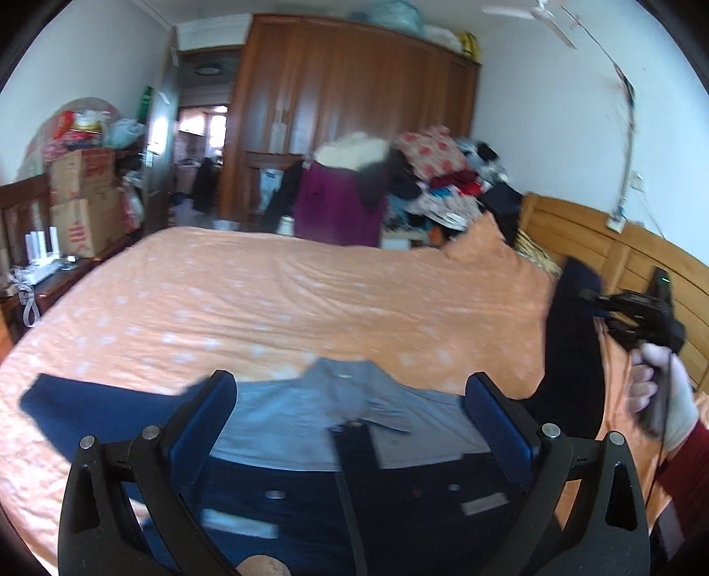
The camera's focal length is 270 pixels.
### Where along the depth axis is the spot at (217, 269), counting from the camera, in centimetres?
77.9 cm

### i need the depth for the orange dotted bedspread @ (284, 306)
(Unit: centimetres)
66.0 cm

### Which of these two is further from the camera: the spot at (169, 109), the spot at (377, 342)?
The spot at (169, 109)

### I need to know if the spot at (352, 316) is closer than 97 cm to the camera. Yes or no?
Yes

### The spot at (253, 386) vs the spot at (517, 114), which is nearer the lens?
The spot at (253, 386)

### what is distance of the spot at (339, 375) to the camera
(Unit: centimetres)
48.0 cm

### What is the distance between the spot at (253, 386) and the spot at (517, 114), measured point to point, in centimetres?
217.0 cm

